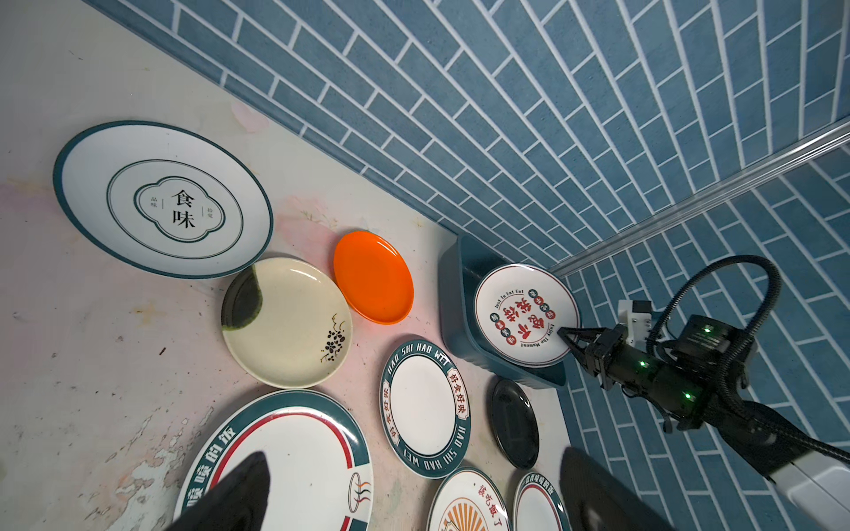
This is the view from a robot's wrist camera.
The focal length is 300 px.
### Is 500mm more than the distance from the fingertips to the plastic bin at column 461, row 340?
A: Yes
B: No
A

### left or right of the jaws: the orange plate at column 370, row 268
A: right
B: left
B

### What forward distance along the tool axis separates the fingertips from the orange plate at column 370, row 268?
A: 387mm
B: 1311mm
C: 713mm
A

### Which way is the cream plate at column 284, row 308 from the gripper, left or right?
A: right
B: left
B

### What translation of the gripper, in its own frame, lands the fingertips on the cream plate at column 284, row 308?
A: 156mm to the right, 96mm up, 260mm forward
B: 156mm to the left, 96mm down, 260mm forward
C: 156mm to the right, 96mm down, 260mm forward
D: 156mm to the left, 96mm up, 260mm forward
B

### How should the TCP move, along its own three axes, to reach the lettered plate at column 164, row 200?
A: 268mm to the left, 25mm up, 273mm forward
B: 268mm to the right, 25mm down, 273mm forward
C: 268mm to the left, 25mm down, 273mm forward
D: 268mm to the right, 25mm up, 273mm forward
A

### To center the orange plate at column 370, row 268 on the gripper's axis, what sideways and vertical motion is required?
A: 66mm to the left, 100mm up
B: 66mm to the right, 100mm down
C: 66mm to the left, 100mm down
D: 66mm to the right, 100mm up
C

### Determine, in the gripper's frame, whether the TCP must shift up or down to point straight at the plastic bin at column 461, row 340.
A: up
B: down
B

